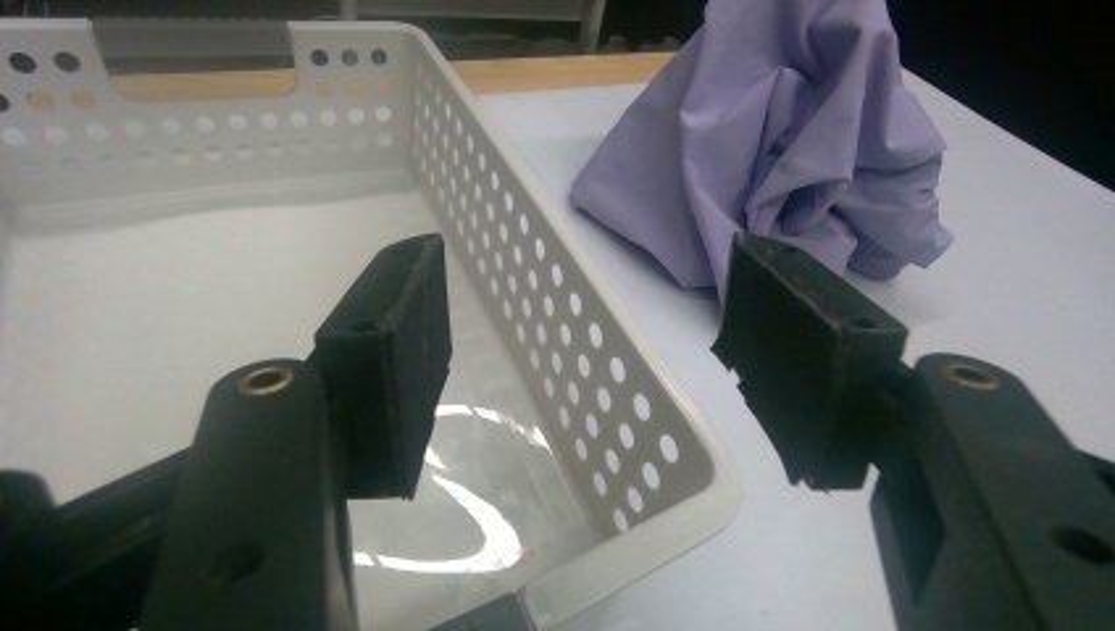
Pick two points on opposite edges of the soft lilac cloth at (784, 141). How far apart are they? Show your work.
Physical span ≈ 18.4 cm
Opposite edges: (594, 157), (935, 129)
Apparent span = √((935 - 594)² + (157 - 129)²) = 342 px
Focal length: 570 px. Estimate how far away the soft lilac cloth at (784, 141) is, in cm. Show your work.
Depth = focal length · physical span / apparent span = 570 · 18.4 / 342 = 30.7 cm
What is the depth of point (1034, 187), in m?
0.499
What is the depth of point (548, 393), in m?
0.232
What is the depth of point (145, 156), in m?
0.283
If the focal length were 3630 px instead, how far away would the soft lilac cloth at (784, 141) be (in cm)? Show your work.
Depth = focal length · physical span / apparent span = 3630 · 18.4 / 342 = 195.3 cm
